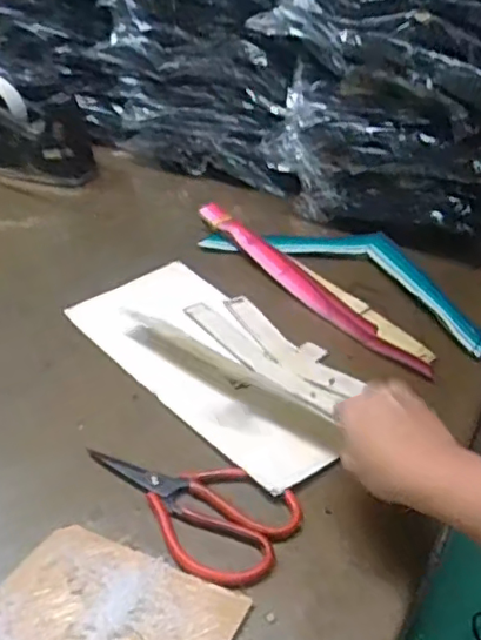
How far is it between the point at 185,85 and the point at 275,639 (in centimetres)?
71.5

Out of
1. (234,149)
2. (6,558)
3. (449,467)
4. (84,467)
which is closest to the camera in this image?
(449,467)

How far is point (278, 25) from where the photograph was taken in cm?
75.7

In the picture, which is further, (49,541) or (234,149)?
(234,149)

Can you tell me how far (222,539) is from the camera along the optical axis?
497 millimetres

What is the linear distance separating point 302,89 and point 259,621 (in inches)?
22.75

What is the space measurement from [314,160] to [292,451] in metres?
0.413

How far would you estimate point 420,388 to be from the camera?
2.111 feet

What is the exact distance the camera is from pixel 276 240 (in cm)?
85.3

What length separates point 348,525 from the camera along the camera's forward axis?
1.664 ft

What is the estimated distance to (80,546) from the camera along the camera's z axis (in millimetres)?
494

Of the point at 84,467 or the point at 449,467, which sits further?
the point at 84,467

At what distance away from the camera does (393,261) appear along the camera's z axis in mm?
768

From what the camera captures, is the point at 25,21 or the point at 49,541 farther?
the point at 25,21

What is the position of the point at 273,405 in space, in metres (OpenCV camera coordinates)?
(0.030, 0.077, 0.606)

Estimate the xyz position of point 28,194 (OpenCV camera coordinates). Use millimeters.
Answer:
(-283, -166, 969)

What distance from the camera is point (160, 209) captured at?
0.957 meters

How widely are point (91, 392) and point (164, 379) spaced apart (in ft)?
0.216

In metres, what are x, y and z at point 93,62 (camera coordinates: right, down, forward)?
(-0.206, -0.362, 1.032)

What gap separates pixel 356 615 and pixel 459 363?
0.296m

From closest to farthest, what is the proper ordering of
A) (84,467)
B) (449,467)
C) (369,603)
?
(449,467) → (369,603) → (84,467)

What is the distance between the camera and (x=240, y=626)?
440 millimetres

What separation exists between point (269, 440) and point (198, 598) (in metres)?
0.153
